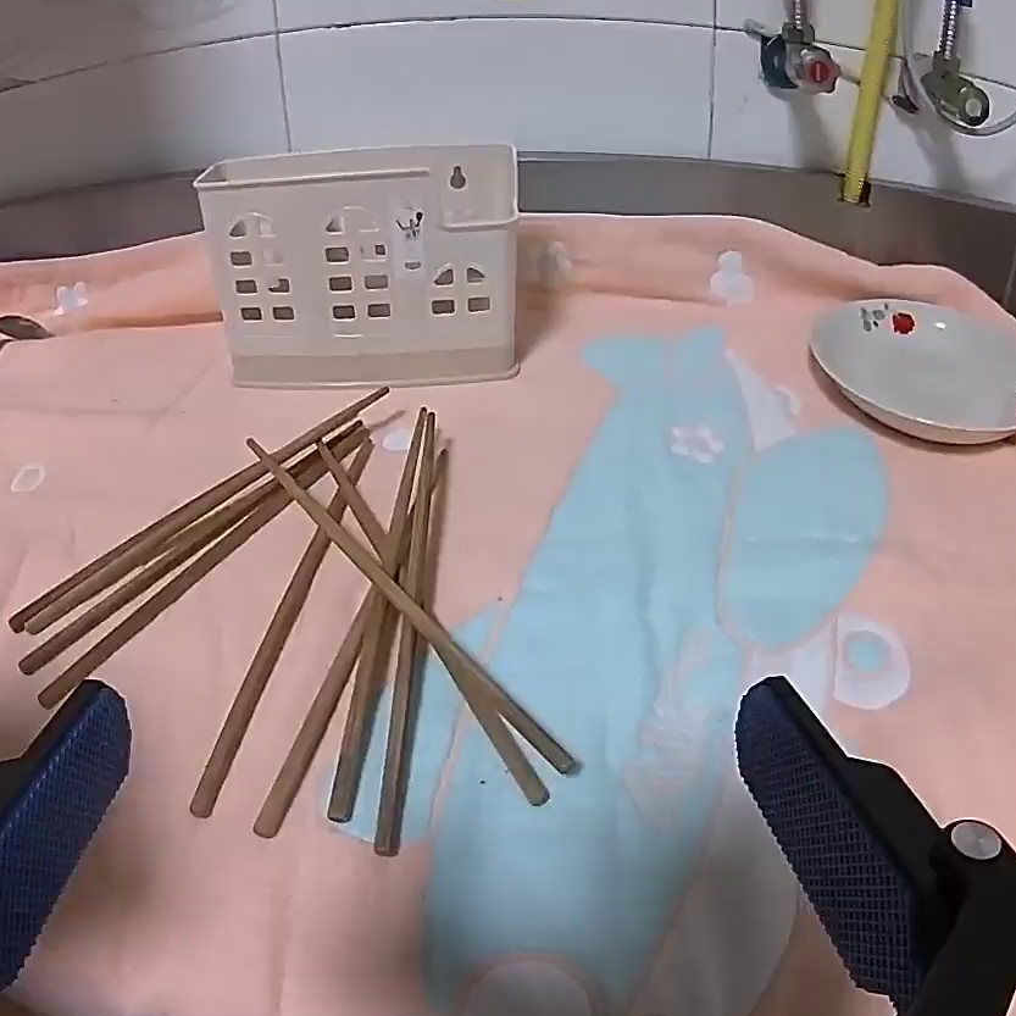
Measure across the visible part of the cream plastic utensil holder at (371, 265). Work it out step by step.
True span: about 18.8 cm
Edges: (212, 273), (514, 261)
Apparent span = sqrt((514 - 212)^2 + (273 - 261)^2) = 302 px
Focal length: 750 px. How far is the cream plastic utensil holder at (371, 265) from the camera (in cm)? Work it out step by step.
Depth = focal length * true span / apparent span = 750 * 18.8 / 302 = 46.7 cm
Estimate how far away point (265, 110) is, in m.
0.533
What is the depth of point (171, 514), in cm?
38.6
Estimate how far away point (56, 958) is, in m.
0.196
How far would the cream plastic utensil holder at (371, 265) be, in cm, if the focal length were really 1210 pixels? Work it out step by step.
Depth = focal length * true span / apparent span = 1210 * 18.8 / 302 = 75.3 cm
